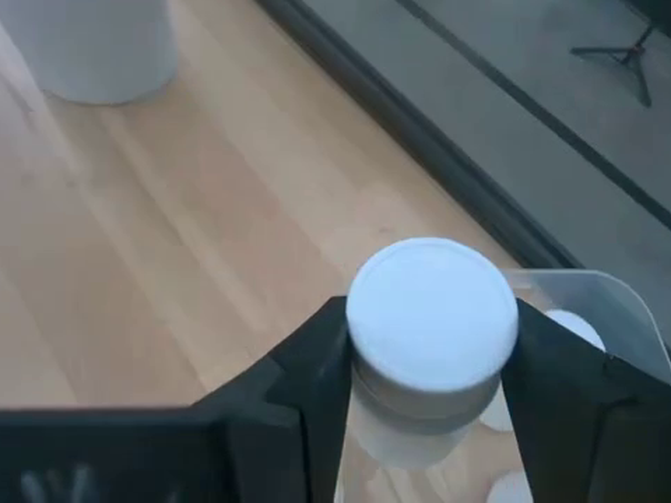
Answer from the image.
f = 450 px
Checking the spot at (x=179, y=192) against the spot at (x=564, y=389), the farther from the camera turns out to be the spot at (x=179, y=192).
The photo places the spot at (x=494, y=436) at a depth of 23.2 centimetres.
The spot at (x=42, y=99) and the spot at (x=23, y=252) differ in depth, and the closer of them is the spot at (x=23, y=252).
The camera's distance to the spot at (x=670, y=172) comes out to 164.6 centimetres.
Relative to the camera, the spot at (x=80, y=375) sits at a depth of 22.7 centimetres.
The distance from the spot at (x=564, y=389) to the spot at (x=80, y=375) is 22.8 centimetres.
